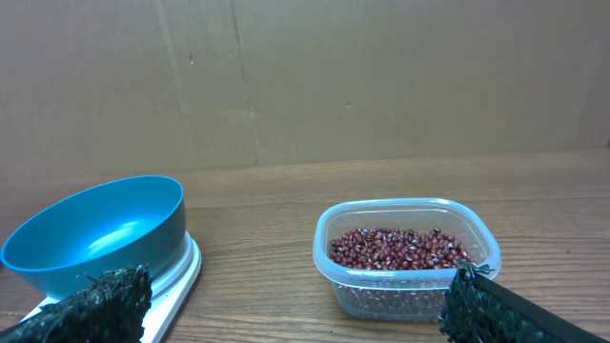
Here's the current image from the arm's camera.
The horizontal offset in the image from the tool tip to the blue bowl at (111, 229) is 24.4 centimeters to the left.
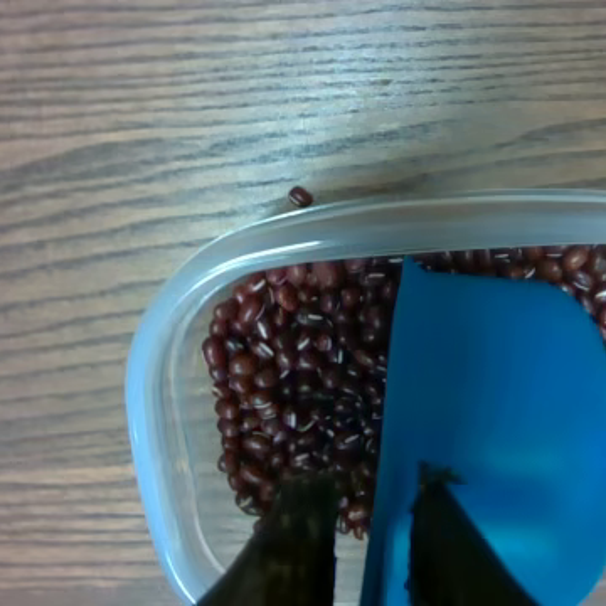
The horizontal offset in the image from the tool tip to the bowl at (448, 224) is 1.4 centimeters to the right.
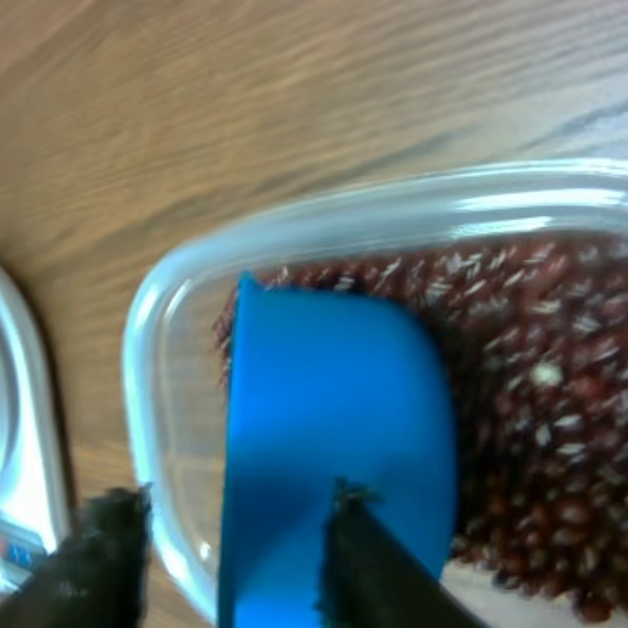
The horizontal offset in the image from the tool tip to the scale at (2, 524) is 15.0 centimeters to the left.
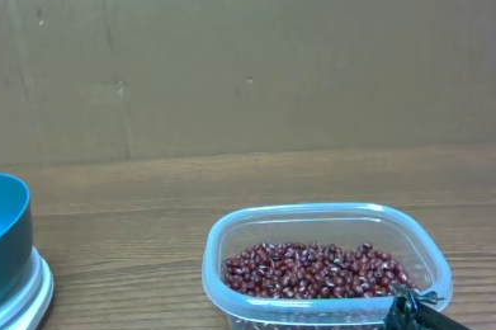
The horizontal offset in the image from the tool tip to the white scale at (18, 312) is 13.8 centimeters to the left.
